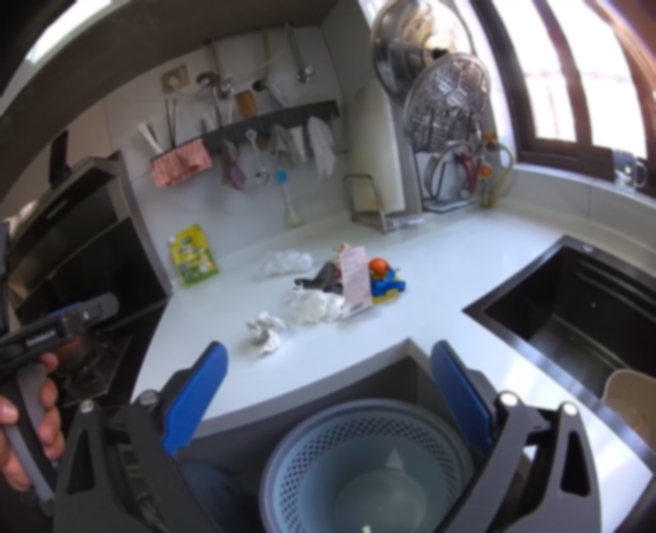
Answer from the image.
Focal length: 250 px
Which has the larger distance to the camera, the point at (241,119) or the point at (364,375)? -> The point at (241,119)
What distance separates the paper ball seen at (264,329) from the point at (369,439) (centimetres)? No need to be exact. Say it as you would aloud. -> Twenty-six centimetres
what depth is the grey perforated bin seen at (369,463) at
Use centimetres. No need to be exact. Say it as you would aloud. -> Forty centimetres
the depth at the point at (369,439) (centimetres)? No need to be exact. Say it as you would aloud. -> Thirty-six centimetres
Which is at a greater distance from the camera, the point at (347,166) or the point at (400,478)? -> The point at (347,166)
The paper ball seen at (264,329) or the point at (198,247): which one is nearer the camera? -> The paper ball seen at (264,329)
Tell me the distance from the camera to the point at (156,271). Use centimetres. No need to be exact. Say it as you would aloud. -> Sixty-five centimetres
